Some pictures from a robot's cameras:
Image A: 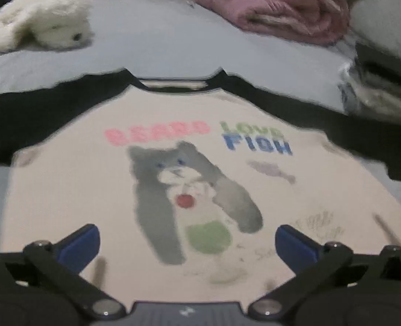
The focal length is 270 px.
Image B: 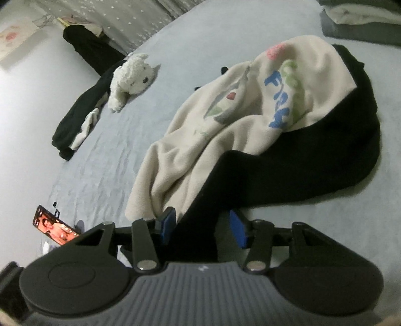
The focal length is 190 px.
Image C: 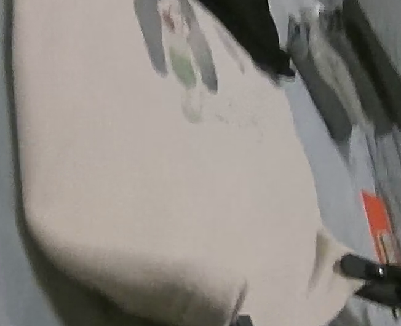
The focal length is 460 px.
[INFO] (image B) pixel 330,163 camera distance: 145 millimetres.
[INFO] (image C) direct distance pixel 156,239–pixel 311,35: 587 millimetres.
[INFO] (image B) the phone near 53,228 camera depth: 348 millimetres.
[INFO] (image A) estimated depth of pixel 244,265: 181 millimetres.
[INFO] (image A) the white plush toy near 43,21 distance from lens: 399 millimetres.
